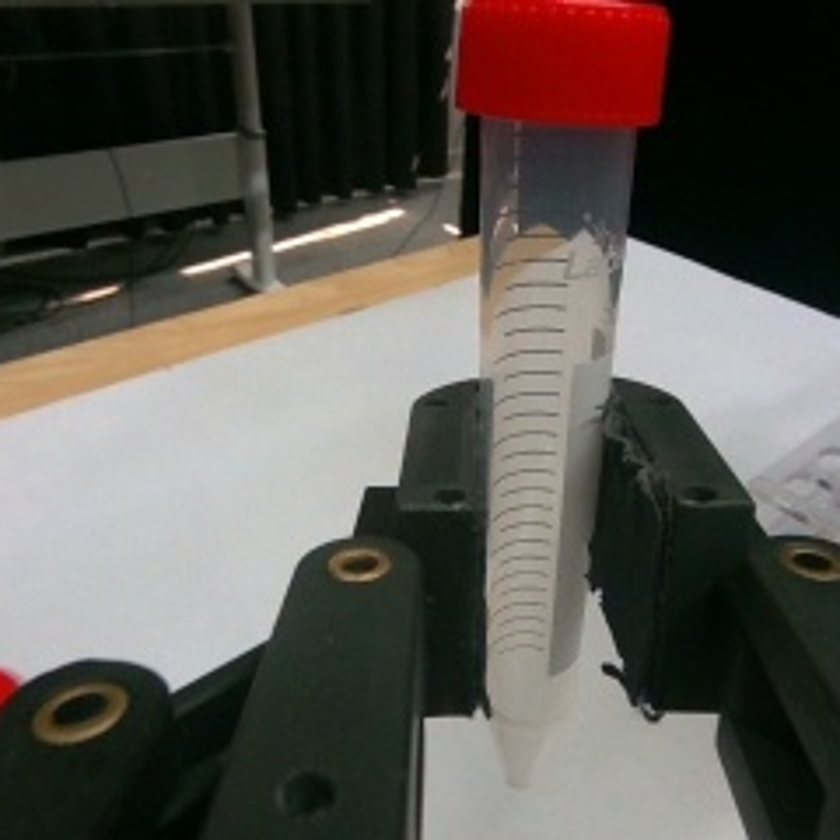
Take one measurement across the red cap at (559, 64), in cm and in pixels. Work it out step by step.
True span ≈ 1.9 cm
Edges: (460, 64), (666, 64)
Apparent span = 666 − 460 = 206 px
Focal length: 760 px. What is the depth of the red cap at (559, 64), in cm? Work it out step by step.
Depth = focal length × true span / apparent span = 760 × 1.9 / 206 = 7.0 cm
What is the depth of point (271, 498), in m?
0.347
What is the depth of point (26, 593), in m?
0.292
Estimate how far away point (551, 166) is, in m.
0.071
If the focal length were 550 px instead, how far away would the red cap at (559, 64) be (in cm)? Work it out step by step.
Depth = focal length × true span / apparent span = 550 × 1.9 / 206 = 5.1 cm
